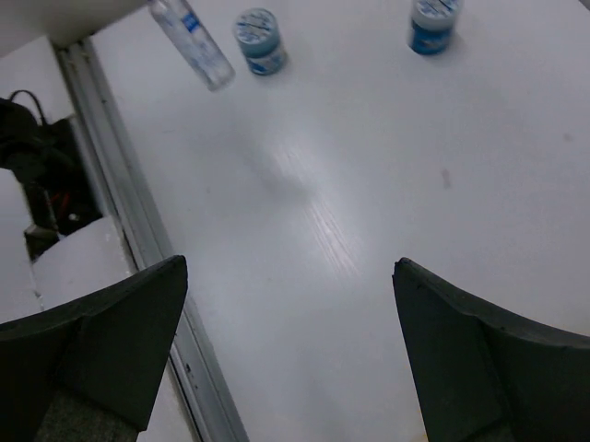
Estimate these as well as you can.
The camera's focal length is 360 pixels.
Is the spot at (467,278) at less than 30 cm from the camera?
No.
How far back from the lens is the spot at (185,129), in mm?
Around 570 mm.
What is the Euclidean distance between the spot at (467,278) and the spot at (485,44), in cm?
Around 34.7 cm.
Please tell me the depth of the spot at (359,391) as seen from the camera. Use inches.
Around 17.2 in.
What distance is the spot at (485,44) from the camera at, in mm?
Around 528 mm.
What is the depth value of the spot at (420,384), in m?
Around 0.113 m.
